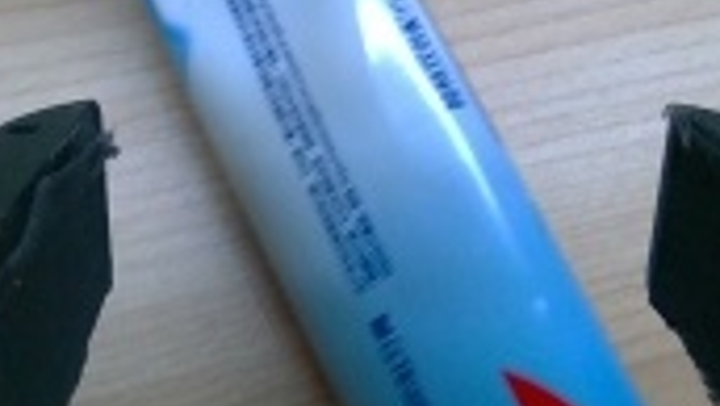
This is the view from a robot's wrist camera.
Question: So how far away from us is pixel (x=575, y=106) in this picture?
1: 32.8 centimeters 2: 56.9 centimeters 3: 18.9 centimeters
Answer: 3: 18.9 centimeters

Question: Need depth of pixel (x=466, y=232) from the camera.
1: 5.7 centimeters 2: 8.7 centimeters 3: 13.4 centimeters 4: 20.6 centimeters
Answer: 3: 13.4 centimeters

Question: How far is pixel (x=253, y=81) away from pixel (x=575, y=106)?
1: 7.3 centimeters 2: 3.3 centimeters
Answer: 1: 7.3 centimeters

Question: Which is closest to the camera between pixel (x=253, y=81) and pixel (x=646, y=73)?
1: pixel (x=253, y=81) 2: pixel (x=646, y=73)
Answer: 1: pixel (x=253, y=81)

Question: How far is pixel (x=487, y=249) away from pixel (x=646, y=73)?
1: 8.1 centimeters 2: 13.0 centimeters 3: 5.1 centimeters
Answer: 1: 8.1 centimeters

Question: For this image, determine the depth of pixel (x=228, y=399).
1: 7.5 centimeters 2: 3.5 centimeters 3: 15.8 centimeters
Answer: 3: 15.8 centimeters

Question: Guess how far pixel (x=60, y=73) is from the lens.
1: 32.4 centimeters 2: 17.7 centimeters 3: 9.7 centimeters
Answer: 2: 17.7 centimeters

